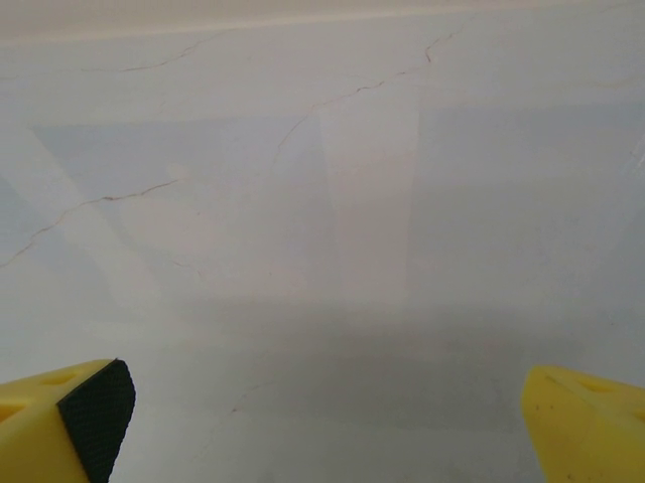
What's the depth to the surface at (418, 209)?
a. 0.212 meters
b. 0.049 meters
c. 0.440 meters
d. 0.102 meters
a.

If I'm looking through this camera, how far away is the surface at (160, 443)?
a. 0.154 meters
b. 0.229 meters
a.

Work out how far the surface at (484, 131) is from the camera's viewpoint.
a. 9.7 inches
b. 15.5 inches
a.

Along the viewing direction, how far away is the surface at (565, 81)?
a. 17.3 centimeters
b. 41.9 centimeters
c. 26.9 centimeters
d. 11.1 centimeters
c.

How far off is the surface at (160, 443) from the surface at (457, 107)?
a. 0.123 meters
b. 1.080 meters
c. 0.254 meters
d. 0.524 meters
c.

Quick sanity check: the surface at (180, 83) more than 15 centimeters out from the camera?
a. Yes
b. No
a.

